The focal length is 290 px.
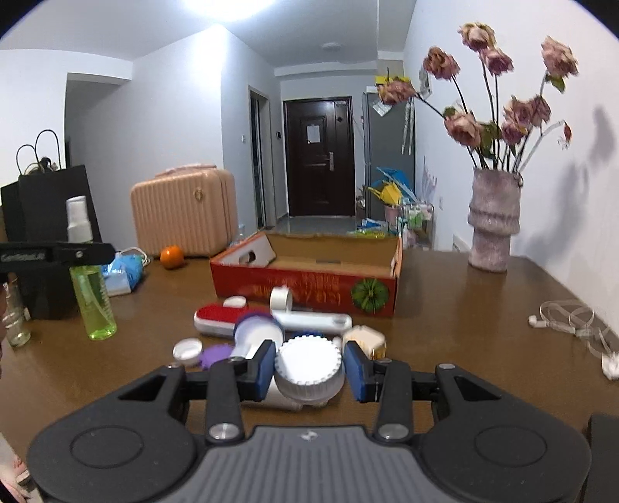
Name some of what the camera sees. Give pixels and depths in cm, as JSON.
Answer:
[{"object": "white ribbed cap", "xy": [310, 368], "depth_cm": 13.1}, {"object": "brown wooden worktop", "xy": [445, 310], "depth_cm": 44.8}, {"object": "red cardboard box", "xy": [310, 283], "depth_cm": 45.2}]

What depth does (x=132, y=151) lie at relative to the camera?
2.82 meters

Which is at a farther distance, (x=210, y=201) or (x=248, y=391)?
(x=210, y=201)

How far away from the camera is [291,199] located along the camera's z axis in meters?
4.98

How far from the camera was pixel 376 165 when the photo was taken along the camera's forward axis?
2928 millimetres

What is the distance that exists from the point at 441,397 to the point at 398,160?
10.497 feet

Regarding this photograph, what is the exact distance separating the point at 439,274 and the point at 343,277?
285 millimetres

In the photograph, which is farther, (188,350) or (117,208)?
(117,208)

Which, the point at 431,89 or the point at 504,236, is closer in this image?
the point at 504,236

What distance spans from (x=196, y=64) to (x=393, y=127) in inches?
90.41

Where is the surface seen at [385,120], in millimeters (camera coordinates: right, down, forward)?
(807, -1691, 2712)

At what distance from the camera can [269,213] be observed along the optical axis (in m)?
4.28

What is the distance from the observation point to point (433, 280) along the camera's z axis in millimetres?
560

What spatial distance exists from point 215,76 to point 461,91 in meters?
2.45

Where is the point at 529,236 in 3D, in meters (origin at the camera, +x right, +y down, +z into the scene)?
(0.671, -0.126, 0.692)

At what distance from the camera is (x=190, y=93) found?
8.096ft

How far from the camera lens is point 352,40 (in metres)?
2.79

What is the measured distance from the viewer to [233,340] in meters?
0.40
